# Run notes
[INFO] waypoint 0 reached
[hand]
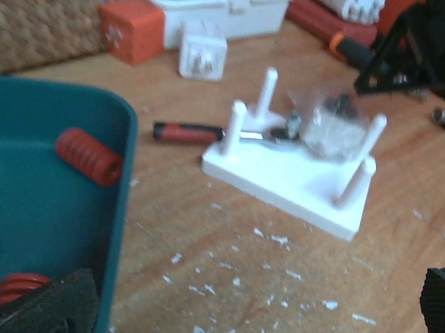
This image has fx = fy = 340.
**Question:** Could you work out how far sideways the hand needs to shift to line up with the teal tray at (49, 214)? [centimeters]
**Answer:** left 16.1

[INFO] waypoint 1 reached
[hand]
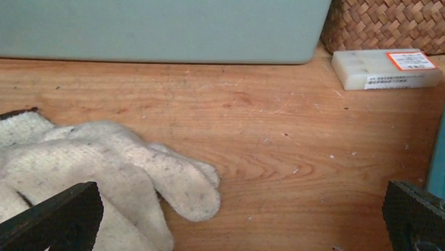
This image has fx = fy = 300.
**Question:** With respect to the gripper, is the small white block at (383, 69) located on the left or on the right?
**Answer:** right

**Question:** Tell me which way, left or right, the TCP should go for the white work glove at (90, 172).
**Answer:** left

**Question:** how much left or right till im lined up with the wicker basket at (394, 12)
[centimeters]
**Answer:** right 15.4

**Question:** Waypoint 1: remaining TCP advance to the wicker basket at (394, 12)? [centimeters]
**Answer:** 23.4

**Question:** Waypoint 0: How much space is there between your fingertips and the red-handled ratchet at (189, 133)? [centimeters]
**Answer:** 25.0

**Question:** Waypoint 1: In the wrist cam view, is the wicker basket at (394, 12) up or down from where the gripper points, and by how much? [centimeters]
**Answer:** up 1.5

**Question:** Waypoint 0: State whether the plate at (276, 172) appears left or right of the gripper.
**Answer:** right

